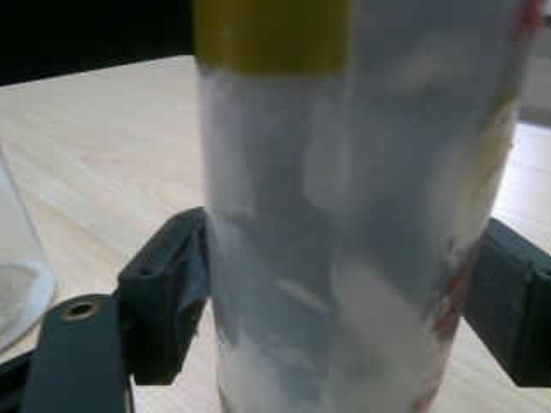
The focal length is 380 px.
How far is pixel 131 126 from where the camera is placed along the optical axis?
0.389 m

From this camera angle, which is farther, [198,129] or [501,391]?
[198,129]

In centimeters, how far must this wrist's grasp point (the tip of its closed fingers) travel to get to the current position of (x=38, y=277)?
14.0

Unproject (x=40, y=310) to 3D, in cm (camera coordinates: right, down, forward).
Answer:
(-10.7, 4.8, 17.5)

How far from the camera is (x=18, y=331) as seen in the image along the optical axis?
0.165 m

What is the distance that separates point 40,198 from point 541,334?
0.986 ft

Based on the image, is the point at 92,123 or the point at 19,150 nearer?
the point at 19,150

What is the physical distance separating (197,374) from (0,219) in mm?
99

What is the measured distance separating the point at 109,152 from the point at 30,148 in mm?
75

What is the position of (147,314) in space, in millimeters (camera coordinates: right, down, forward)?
(-22, 19, 67)

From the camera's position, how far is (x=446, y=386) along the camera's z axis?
146 millimetres

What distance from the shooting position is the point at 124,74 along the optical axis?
22.19 inches

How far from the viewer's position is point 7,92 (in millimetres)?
490

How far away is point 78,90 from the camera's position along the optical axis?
0.496m

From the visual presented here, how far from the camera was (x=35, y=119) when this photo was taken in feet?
1.330

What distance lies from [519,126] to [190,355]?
403 mm

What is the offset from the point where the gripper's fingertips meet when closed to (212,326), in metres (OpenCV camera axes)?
(-0.043, 0.049, 0.063)

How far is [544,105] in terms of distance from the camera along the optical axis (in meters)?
1.296

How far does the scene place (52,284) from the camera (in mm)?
186

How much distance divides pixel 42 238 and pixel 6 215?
88 mm

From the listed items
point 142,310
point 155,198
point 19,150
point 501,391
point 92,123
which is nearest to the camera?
point 142,310

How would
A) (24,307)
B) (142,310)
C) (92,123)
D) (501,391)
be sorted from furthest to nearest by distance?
(92,123)
(24,307)
(501,391)
(142,310)

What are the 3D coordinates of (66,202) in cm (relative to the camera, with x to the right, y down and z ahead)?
(-14.6, -0.3, 26.9)

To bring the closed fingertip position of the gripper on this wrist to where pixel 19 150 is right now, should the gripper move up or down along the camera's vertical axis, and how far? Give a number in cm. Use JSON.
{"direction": "up", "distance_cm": 5.7}

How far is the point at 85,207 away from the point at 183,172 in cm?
7.5

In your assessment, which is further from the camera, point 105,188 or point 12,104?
point 12,104

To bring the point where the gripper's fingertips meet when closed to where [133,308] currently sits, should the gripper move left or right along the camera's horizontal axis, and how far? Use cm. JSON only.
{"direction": "left", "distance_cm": 3.9}
